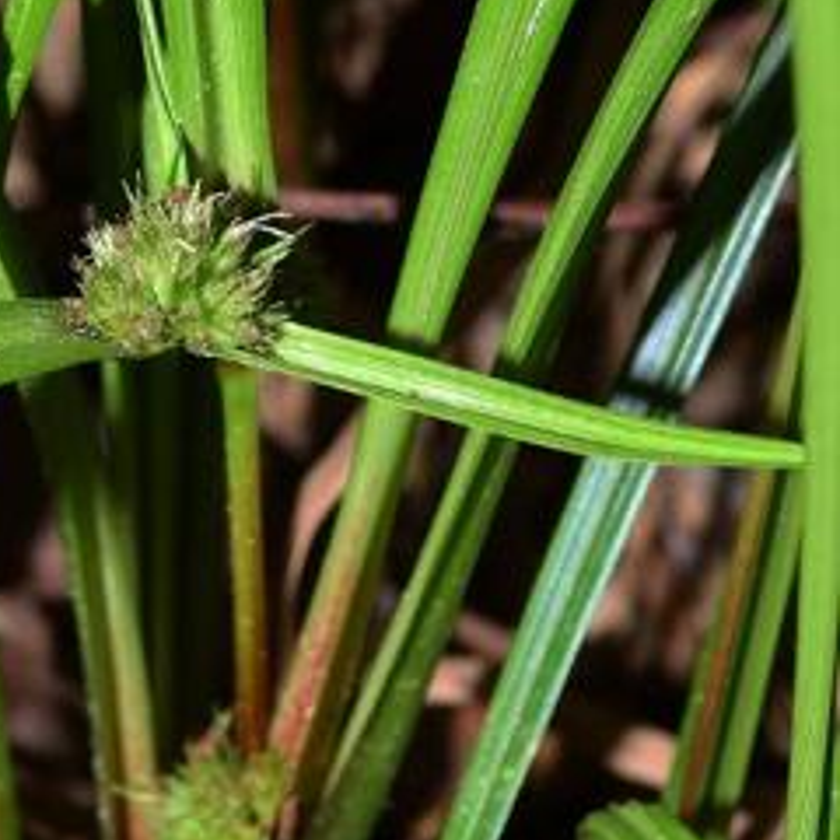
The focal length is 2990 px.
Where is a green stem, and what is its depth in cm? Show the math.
Pixel: (246, 551)
Opposite edges: (232, 365), (253, 750)
Size in pixels = √((253 - 232)² + (750 - 365)²) = 386 px
True size ≈ 2.6 cm
Depth = focal length × true size / size in pixels = 2990 × 2.6 / 386 = 20.1 cm
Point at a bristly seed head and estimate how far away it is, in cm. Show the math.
Pixel: (183, 274)
Opposite edges: (82, 288), (285, 257)
Size in pixels = √((285 - 82)² + (288 - 257)²) = 205 px
True size ≈ 1.1 cm
Depth = focal length × true size / size in pixels = 2990 × 1.1 / 205 = 16.0 cm
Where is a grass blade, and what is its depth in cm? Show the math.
Pixel: (512, 407)
Opposite edges: (239, 351), (792, 463)
Size in pixels = √((792 - 239)² + (463 - 351)²) = 564 px
True size ≈ 3.1 cm
Depth = focal length × true size / size in pixels = 2990 × 3.1 / 564 = 16.4 cm
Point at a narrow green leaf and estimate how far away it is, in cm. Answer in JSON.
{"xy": [579, 575], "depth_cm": 20.9}
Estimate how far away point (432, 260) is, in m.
0.186
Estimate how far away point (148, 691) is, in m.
0.221
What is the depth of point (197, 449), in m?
0.223
